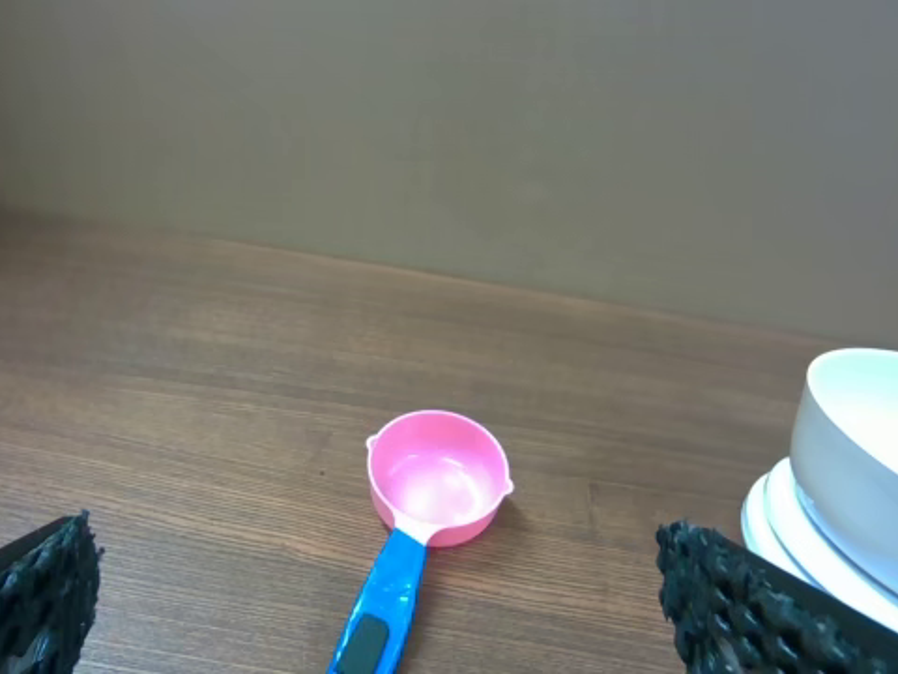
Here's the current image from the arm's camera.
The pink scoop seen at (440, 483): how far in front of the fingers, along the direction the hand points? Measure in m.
About 0.21 metres along the axis.
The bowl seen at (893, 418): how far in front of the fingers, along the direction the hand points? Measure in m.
About 0.22 metres along the axis.
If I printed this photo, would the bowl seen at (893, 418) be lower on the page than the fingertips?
No.
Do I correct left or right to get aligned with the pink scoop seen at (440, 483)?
I'm going with right.
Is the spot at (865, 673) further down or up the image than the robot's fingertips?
In the image, the spot at (865, 673) appears further down.
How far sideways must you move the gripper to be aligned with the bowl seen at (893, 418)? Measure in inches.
Best guess: 11 inches right.
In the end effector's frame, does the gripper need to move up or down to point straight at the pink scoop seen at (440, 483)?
Move the gripper down.
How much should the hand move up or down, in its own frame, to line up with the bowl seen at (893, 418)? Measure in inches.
It's 5 inches down in the gripper's frame.
